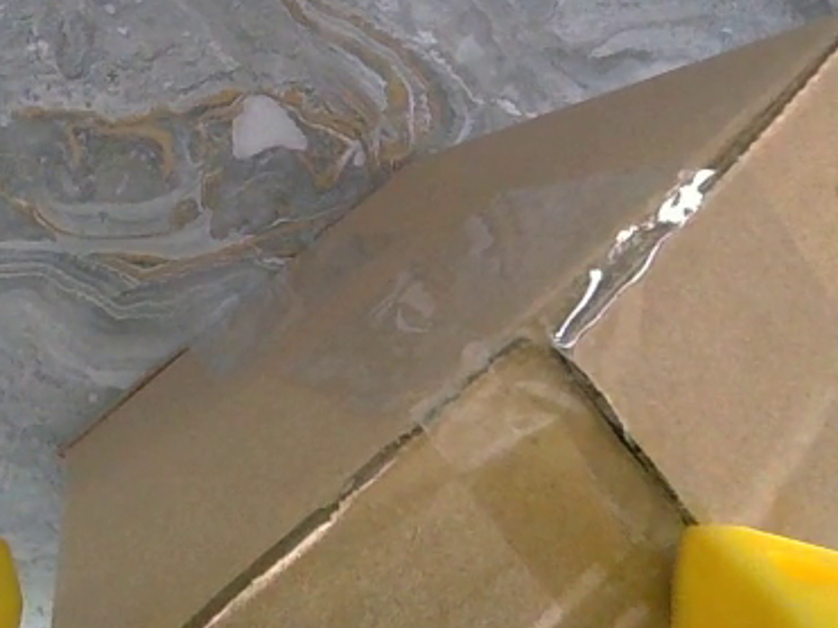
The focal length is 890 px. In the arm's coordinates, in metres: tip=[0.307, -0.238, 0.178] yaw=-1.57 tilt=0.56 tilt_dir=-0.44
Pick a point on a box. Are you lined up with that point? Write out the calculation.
Box: pixel (730, 290)
Where the gripper would land: (339, 581)
Gap right in the image ~ 0.043 m
Gap up in the image ~ 0.030 m
Image right, in the arm's axes = (cos(yaw), sin(yaw)) = (cos(-1.57), sin(-1.57)) = (0.001, -1.000)
Image up, in the arm's axes = (-sin(yaw), cos(yaw)) = (1.000, 0.001)
Move = gap right * image right + gap up * image up = 0.043 * (0.001, -1.000) + 0.030 * (1.000, 0.001) = (0.030, -0.043) m
New position = tip + move = (0.307, -0.238) + (0.030, -0.043) = (0.337, -0.281) m
Length of the move = sqrt(0.030**2 + (-0.043)**2) = 0.052 m
Lined up (within 0.02 m)? 0.052 >= 0.02, so no
